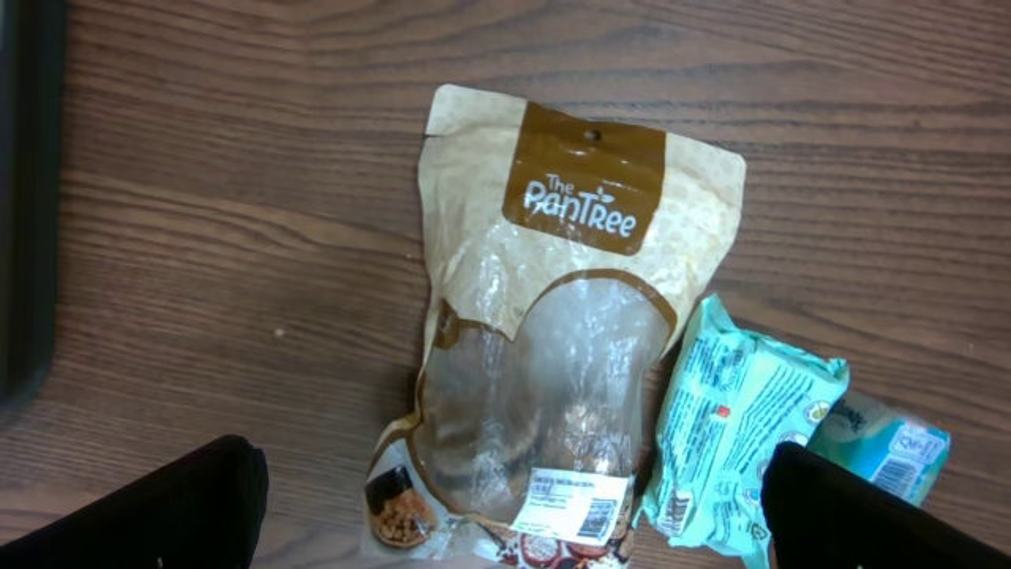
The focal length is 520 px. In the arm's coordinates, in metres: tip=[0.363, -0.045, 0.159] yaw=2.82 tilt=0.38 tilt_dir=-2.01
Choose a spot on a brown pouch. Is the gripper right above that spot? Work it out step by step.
Brown pouch: pixel (553, 318)
Spot straight below the gripper: (491, 339)
Offset right in the picture: about 0.028 m
Offset up in the picture: about 0.007 m
Picture right, in the arm's axes = (cos(yaw), sin(yaw)) = (cos(2.82), sin(2.82)) = (-0.949, 0.316)
Picture up, in the arm's axes = (-sin(yaw), cos(yaw)) = (-0.316, -0.949)
Move = offset right * picture right + offset up * picture up = 0.028 * (-0.949, 0.316) + 0.007 * (-0.316, -0.949) = (-0.029, 0.002) m
Target = tip + move = (0.363, -0.045) + (-0.029, 0.002) = (0.334, -0.043) m
Distance to move = sqrt((-0.029)^2 + 0.002^2) = 0.029 m
Lined up (within 0.02 m)? 0.029 >= 0.02, so no
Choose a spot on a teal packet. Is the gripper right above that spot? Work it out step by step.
Teal packet: pixel (735, 418)
Spot straight below the gripper: (491, 339)
Offset right in the picture: about 0.114 m
Offset up in the picture: about -0.040 m
Picture right, in the arm's axes = (cos(yaw), sin(yaw)) = (cos(2.82), sin(2.82)) = (-0.949, 0.316)
Picture up, in the arm's axes = (-sin(yaw), cos(yaw)) = (-0.316, -0.949)
Move = offset right * picture right + offset up * picture up = 0.114 * (-0.949, 0.316) + (-0.040) * (-0.316, -0.949) = (-0.096, 0.074) m
Target = tip + move = (0.363, -0.045) + (-0.096, 0.074) = (0.267, 0.029) m
Distance to move = sqrt((-0.096)^2 + 0.074^2) = 0.121 m
Lined up (within 0.02 m)? 0.121 >= 0.02, so no
